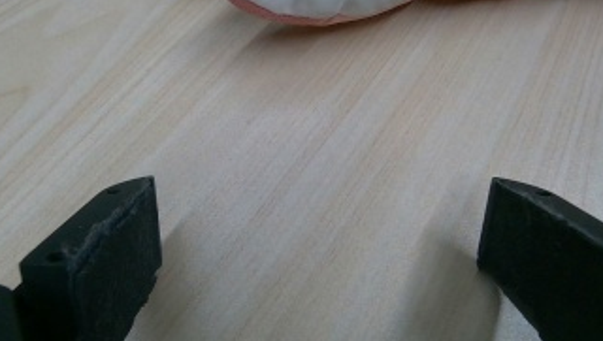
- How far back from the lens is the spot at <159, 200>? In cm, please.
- 11 cm
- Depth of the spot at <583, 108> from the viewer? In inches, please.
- 5 in
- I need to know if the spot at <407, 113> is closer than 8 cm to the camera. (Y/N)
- N
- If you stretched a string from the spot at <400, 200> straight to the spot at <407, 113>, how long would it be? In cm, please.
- 3 cm
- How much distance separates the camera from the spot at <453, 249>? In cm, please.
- 11 cm
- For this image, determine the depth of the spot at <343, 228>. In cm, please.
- 11 cm
